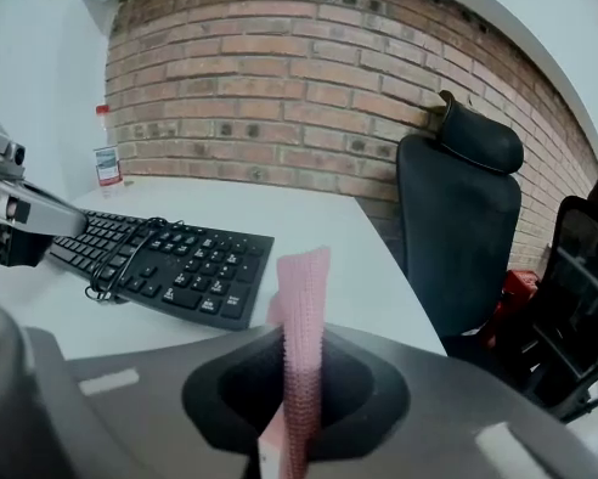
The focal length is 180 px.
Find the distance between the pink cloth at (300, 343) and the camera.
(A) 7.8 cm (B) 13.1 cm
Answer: A
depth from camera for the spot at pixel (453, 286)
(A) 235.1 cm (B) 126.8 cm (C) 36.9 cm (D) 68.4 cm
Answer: C
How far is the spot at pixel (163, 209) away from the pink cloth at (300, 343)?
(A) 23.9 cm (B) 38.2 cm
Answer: B
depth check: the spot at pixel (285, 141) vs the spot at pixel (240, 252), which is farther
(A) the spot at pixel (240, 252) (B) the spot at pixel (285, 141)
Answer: B
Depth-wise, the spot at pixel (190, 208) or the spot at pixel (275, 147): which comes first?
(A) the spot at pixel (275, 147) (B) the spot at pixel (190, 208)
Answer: B
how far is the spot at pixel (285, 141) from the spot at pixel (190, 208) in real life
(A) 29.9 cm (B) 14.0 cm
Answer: A
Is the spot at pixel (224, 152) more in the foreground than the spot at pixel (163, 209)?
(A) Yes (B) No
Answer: B
